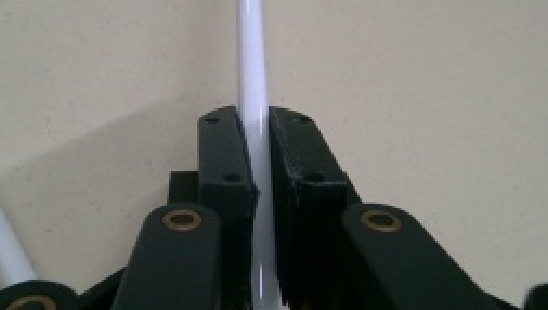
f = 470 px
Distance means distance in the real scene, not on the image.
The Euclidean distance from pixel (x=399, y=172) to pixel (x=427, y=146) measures 1.6 cm.
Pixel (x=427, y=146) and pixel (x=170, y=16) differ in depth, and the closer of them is pixel (x=170, y=16).
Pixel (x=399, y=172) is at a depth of 14.9 cm.
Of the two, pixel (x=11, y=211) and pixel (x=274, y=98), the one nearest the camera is pixel (x=11, y=211).
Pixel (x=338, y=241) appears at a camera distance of 7.6 cm.
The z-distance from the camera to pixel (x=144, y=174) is 11.1 cm.
